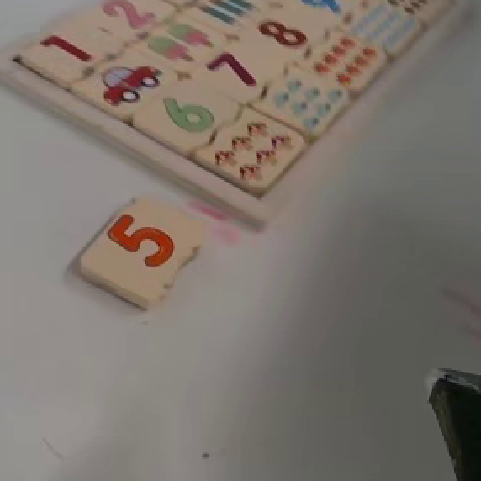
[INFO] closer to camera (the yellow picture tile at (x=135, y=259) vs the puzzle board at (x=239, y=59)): The yellow picture tile.
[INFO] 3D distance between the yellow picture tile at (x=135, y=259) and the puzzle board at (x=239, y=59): 11.5 centimeters.
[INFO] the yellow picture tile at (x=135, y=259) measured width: 2.7 centimeters.
